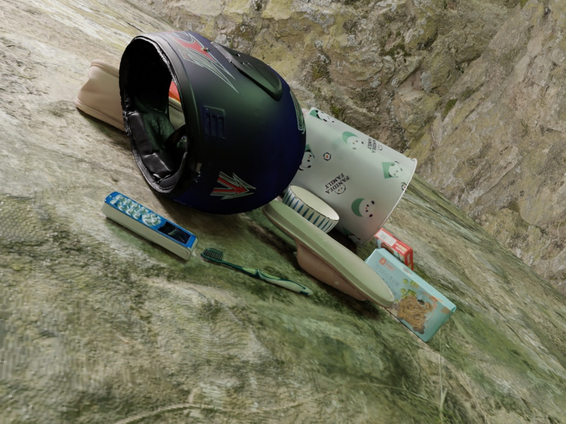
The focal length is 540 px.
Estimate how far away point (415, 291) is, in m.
0.944
